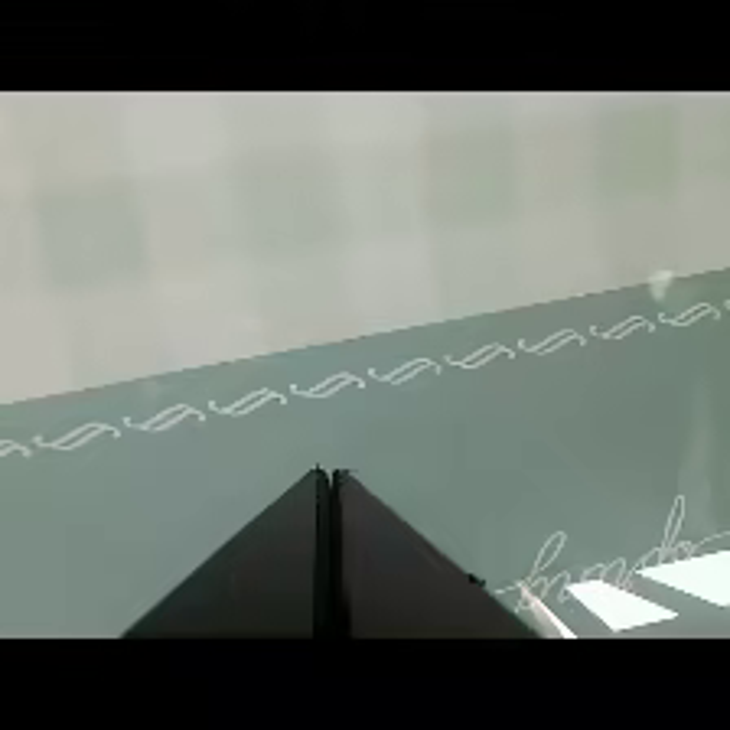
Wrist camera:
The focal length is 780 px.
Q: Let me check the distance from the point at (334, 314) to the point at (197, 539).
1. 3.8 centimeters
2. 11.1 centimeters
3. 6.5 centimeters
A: 2
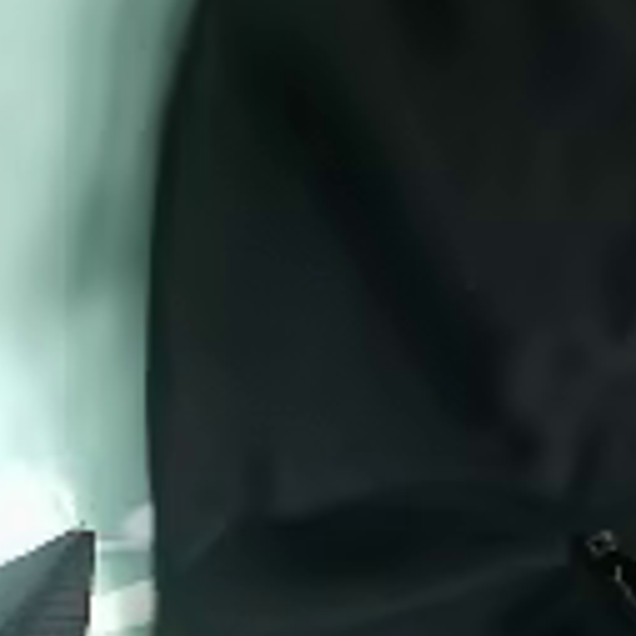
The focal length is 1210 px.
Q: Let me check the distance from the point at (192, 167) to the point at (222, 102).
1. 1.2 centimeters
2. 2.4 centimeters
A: 1
